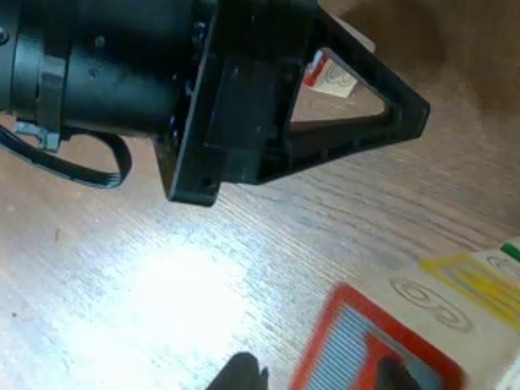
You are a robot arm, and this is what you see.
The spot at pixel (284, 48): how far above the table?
Its height is 11.7cm.

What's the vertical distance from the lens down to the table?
It's 24.1cm up.

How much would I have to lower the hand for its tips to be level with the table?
I'd estimate 16.4cm.

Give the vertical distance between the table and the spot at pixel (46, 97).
It's 15.3cm up.

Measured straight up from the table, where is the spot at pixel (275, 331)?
It's 0.0cm up.

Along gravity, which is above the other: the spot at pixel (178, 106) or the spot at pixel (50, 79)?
It's the spot at pixel (50, 79).

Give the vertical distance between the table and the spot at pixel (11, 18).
Its height is 16.5cm.

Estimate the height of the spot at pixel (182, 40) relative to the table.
It's 12.6cm up.

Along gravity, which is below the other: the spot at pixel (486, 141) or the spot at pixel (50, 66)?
It's the spot at pixel (486, 141).

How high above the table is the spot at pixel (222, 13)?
Its height is 13.6cm.

